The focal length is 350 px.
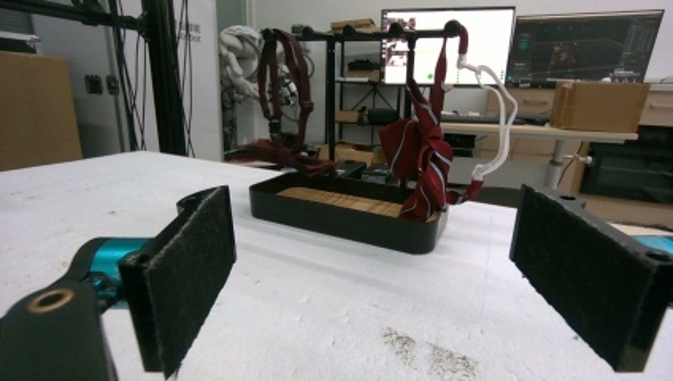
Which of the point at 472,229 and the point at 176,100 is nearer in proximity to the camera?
the point at 472,229

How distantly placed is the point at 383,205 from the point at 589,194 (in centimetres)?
236.1

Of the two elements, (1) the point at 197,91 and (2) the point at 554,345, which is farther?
(1) the point at 197,91

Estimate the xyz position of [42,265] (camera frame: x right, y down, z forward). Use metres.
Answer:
(-0.223, 0.058, 0.259)

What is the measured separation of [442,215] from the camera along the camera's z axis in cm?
30.4

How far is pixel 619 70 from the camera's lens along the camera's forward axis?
145.3 cm

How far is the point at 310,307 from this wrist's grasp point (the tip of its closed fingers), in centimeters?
12.9

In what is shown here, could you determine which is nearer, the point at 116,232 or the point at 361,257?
the point at 361,257

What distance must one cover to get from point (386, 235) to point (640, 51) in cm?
174.1

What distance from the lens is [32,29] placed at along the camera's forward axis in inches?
78.75

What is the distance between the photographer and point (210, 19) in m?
2.348

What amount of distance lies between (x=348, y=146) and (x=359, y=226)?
2.673 metres

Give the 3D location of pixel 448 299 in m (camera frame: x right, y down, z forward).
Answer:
(0.075, 0.074, 0.232)

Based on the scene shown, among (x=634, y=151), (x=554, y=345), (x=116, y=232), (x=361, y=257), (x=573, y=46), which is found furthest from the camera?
(x=634, y=151)

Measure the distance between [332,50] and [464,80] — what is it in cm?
148.0

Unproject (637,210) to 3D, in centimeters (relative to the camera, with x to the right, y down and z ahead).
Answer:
(183.0, 12.6, 208.4)

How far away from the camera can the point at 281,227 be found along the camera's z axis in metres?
0.340

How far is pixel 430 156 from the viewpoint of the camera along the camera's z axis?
0.278m

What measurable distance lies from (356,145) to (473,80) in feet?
4.855

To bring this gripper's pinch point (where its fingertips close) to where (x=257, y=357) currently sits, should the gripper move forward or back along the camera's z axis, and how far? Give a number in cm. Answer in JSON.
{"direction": "forward", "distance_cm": 6.5}

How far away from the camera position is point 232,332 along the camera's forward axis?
0.641 ft

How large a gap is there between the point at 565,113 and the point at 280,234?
4.600 ft

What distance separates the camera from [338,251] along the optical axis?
0.964 ft

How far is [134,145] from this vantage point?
135.8 cm

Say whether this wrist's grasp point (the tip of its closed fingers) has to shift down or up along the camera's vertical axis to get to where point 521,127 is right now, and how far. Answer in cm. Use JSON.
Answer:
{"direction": "up", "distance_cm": 25.2}

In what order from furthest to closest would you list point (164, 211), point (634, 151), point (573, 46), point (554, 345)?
point (634, 151)
point (573, 46)
point (164, 211)
point (554, 345)

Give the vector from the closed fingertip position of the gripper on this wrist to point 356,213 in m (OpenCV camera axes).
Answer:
(0.009, 0.014, 0.194)
